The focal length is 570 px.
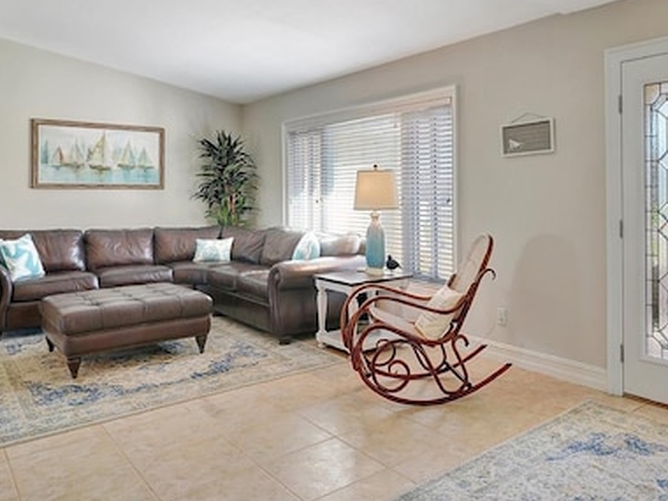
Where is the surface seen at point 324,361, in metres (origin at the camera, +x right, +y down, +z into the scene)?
(-0.05, 0.82, 4.36)

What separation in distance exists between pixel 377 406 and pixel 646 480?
1503mm

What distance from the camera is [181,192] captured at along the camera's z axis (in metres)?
7.39

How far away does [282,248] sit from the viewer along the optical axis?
6.00 meters

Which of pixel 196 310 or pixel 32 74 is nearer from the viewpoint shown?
pixel 196 310

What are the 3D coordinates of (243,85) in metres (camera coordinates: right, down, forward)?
(-1.01, -1.91, 6.69)

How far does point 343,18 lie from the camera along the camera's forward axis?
4190mm

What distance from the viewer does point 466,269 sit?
12.2ft

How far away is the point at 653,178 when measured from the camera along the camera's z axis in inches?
121

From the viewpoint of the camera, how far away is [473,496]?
2.31 metres

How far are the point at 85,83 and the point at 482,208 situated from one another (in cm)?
478

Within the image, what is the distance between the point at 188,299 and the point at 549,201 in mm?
2747

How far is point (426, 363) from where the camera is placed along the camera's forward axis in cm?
359

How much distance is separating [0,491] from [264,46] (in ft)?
12.7

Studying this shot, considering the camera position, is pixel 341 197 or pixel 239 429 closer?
pixel 239 429

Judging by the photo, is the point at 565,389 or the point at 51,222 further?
the point at 51,222

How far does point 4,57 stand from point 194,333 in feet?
12.5

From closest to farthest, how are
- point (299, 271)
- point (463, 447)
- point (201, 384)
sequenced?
point (463, 447) < point (201, 384) < point (299, 271)

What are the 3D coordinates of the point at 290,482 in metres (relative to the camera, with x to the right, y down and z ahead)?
(-0.17, 1.00, 2.56)

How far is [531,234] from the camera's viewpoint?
12.6 ft

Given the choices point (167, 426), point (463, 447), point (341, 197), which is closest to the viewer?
point (463, 447)

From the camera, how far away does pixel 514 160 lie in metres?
3.92

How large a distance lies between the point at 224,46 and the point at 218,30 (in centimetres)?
40
